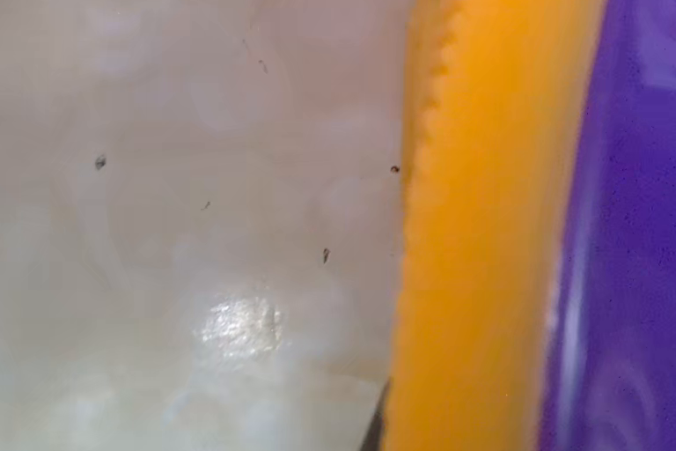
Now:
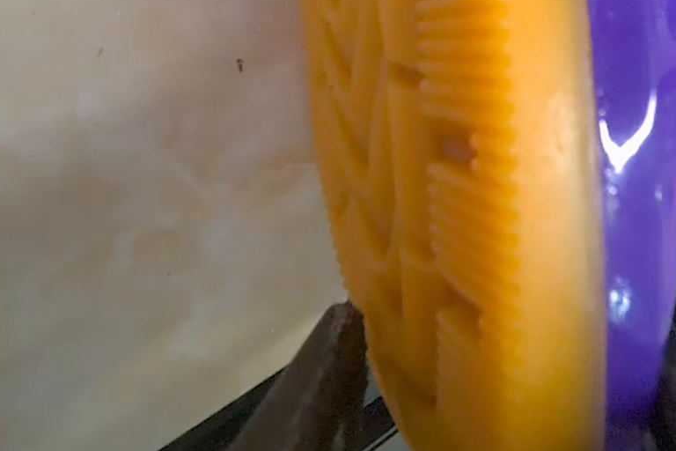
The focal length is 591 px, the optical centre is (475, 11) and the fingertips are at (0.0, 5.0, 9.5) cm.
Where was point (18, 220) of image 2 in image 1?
[97, 344]
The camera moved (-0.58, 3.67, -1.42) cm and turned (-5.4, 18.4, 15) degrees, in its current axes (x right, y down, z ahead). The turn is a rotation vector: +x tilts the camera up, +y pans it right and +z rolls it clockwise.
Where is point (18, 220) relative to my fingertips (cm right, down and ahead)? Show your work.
Same point in image 1: (97, 344)
Lens distortion: small
Without the rotation = (97, 344) rotated by (5.4, -18.4, -15) degrees = (-78, 485)
Disparity in y = 485 - 220 = 265 px
Pixels from centre = 485 - 11 = 474 px
Depth = (focal length * move down - pixels from centre * move ahead) / disparity = (591 * 3.67 - 474 * (-1.42)) / 265 = (2168.97 - (-673.08)) / 265 = 2842.05 / 265 = 10.7 cm
Right of the camera ≈ -8.3 cm
Down from the camera ≈ 3.6 cm
From the fingertips = (right, down, depth) - fingertips = (-8.3, 3.6, 10.7) - (0.0, 5.0, 9.5) = (-8.3, -1.4, 1.2) cm
Between the fingers? no
